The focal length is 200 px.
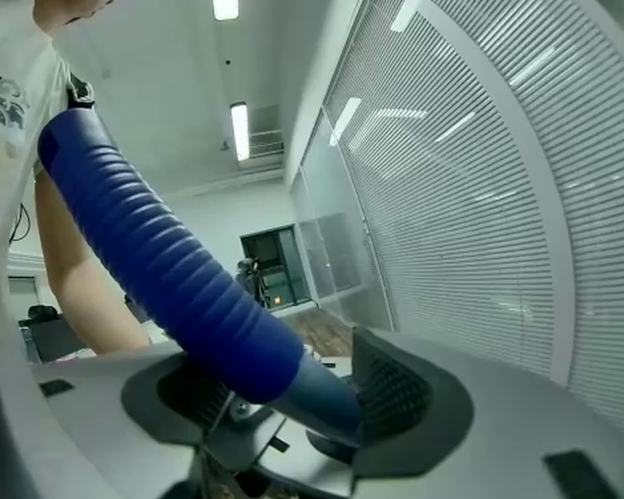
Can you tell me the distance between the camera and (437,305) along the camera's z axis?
1.19 metres

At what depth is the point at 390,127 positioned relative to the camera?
1111 mm

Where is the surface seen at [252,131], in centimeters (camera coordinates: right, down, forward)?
(-117.4, -237.5, 348.8)

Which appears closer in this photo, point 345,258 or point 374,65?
point 374,65

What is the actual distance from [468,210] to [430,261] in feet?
1.39

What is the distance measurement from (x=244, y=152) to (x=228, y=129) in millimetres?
872

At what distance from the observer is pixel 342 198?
2.04 metres

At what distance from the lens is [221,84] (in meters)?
2.19

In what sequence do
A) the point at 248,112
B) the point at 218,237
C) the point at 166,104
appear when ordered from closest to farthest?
the point at 166,104 → the point at 248,112 → the point at 218,237

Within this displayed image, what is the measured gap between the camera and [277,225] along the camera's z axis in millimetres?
4433

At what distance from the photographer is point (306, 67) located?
1695 mm

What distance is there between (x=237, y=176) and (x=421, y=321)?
4049 millimetres

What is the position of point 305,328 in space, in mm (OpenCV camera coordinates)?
(-95, 1293, 3217)

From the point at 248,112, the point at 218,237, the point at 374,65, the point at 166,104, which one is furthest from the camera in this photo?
the point at 218,237

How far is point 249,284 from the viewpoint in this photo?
2.90 metres

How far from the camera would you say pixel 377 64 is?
96.2 cm

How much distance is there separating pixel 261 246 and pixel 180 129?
2.94m

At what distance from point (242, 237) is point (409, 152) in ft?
12.61

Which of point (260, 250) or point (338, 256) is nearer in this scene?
point (338, 256)

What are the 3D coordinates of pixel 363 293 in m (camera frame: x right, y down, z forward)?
(0.562, 0.477, 2.150)

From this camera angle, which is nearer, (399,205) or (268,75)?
(399,205)

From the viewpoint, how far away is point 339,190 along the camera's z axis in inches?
80.16

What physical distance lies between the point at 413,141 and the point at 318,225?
2.06m
